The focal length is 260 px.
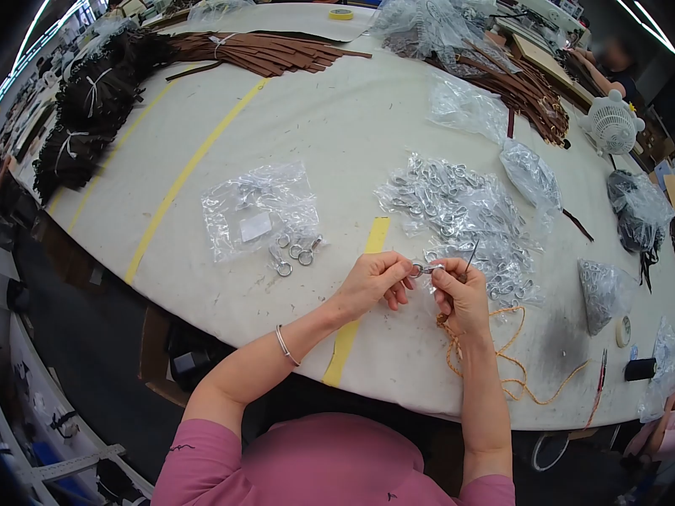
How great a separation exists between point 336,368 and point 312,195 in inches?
9.80

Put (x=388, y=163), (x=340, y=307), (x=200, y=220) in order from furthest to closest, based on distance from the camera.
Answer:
(x=388, y=163) → (x=200, y=220) → (x=340, y=307)

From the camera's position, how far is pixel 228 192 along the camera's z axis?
38.1cm

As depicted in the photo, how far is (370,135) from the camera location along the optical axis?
17.73 inches

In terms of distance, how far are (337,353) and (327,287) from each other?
9.3 cm

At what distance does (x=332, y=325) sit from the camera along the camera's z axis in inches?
11.47

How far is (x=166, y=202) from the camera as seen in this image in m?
0.393

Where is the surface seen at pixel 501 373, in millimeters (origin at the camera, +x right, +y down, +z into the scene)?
(260, 192, 318)

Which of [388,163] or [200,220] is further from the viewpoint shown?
[388,163]

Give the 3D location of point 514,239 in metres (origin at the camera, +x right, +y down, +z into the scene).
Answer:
(0.318, -0.025, 0.386)

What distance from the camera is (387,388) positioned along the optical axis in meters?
0.315

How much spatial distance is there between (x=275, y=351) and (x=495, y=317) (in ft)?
1.086

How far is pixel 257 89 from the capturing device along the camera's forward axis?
1.632ft

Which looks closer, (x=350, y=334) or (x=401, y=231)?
(x=350, y=334)

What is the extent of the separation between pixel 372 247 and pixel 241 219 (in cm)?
21.1

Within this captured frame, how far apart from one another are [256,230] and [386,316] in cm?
22.9

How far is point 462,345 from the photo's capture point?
295 mm

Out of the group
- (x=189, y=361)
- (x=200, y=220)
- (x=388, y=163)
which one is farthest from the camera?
(x=189, y=361)

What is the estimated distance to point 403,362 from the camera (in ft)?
1.083

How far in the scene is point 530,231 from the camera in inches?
15.58

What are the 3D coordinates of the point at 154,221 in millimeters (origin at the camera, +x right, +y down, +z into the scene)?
(-331, -57, 380)

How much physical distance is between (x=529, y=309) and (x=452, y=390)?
0.668ft
